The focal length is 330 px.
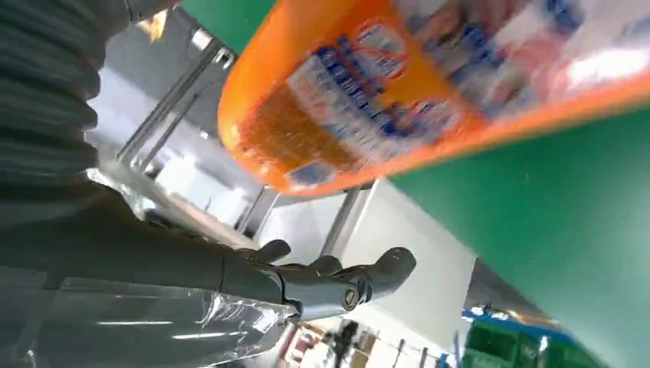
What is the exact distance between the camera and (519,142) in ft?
0.56

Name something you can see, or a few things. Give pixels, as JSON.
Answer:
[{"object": "bottle", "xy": [428, 99]}]

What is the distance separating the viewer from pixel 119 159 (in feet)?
2.63

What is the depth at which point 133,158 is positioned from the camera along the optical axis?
0.83 meters
